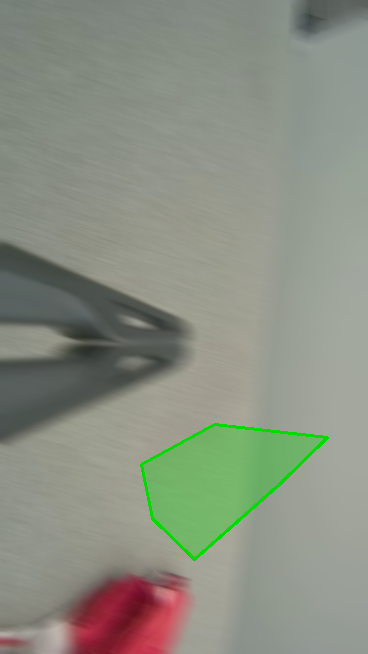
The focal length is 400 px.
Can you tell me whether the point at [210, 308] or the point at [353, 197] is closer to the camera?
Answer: point at [210, 308]
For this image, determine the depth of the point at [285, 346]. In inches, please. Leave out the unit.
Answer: 27.1
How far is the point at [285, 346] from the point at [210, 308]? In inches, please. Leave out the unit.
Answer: 14.1
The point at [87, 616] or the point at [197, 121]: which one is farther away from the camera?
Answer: point at [197, 121]
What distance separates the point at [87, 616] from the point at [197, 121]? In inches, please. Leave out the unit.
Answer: 14.9
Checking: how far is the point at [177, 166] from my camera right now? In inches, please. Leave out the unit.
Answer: 12.6
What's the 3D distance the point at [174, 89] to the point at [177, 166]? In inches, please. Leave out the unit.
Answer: 2.3
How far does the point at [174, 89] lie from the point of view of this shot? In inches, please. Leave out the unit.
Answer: 12.4
